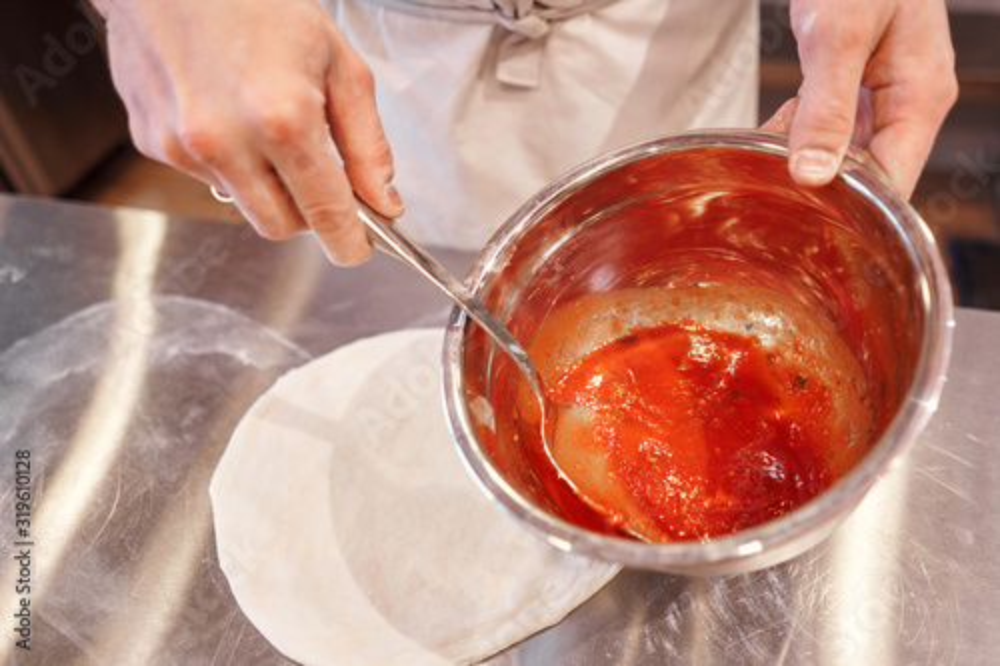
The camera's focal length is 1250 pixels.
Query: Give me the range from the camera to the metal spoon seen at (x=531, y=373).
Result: 49.7 cm
